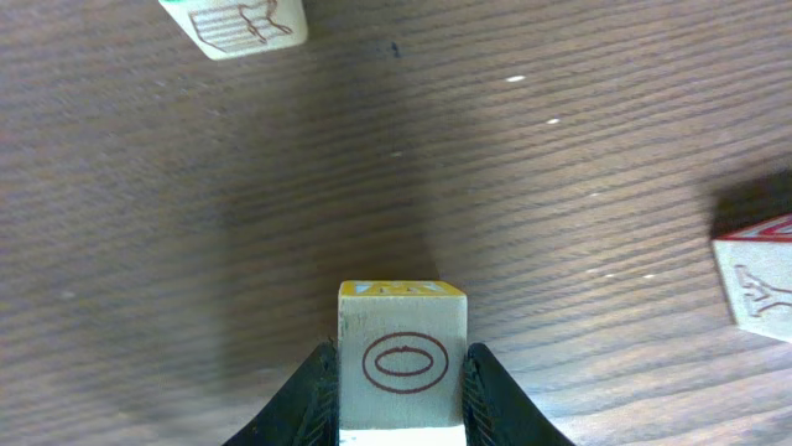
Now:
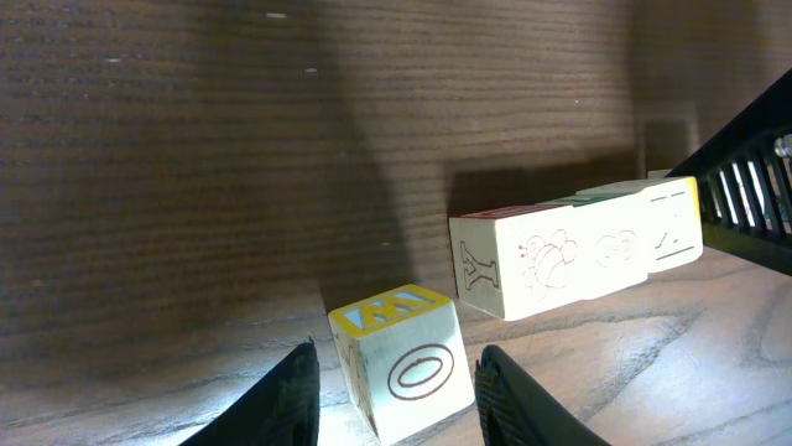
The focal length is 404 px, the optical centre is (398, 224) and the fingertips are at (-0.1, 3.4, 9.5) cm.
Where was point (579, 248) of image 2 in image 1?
out of view
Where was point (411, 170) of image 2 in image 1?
[663, 197]
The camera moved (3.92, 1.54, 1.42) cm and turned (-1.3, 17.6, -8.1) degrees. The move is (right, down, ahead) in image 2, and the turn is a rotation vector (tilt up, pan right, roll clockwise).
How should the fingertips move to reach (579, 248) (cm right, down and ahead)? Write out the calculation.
Same point in image 1: out of view, so can't triangulate
Depth by eye: about 12.6 cm
Right of the camera = (x - centre x) * depth / focal length = (579 - 398) * 12.6 / 404 = 5.6 cm
Down from the camera = (y - centre y) * depth / focal length = (248 - 224) * 12.6 / 404 = 0.7 cm
Offset = (right, down, depth) - fingertips = (5.6, 0.7, 12.6) - (-0.1, 3.4, 9.5) = (5.7, -2.7, 3.1) cm
Would the fingertips close on that exact spot? no
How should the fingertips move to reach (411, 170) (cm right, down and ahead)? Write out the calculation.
Same point in image 1: (663, 197)
Lens distortion: small
With the camera's turn undone = (663, 197) rotated by (1.3, -17.6, 8.1) degrees = (513, 217)
Shift in x = 513 - 411 = 102 px
Pixels from centre = 513 - 398 = 115 px
Depth = (focal length * move right - pixels from centre * move ahead) / shift = (404 * 3.92 - 115 * 1.42) / 102 = (1583.68 - 163.3) / 102 = 1420.38 / 102 = 13.9 cm
Right of the camera = (x - centre x) * depth / focal length = (411 - 398) * 13.9 / 404 = 0.4 cm
Down from the camera = (y - centre y) * depth / focal length = (170 - 224) * 13.9 / 404 = -1.9 cm
Offset = (right, down, depth) - fingertips = (0.4, -1.9, 13.9) - (-0.1, 3.4, 9.5) = (0.5, -5.3, 4.4) cm
Would the fingertips close on that exact spot? no
